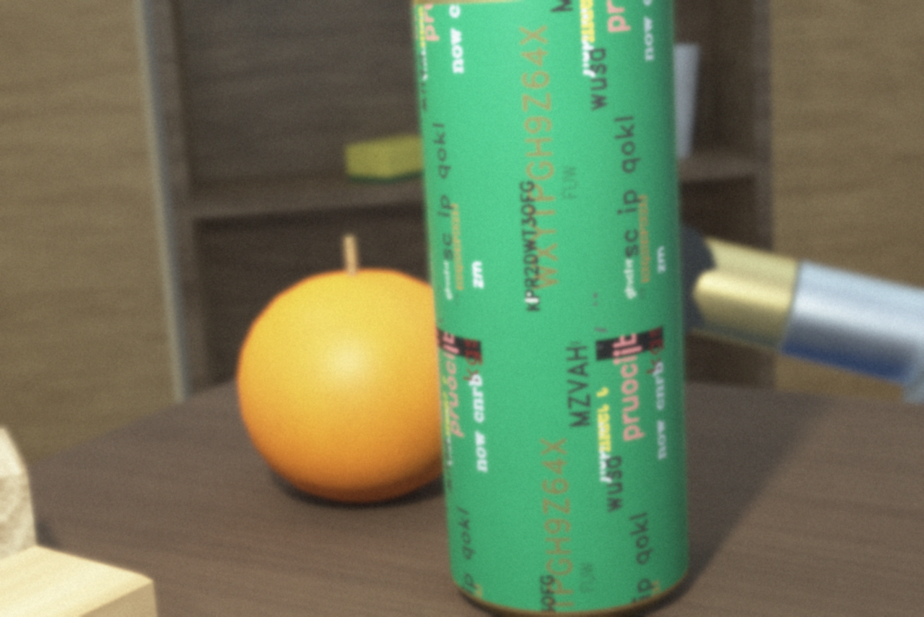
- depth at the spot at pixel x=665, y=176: 0.30 metres
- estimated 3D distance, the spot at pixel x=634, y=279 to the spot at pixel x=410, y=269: 1.37 metres
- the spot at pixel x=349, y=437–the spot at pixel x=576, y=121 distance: 0.12 metres
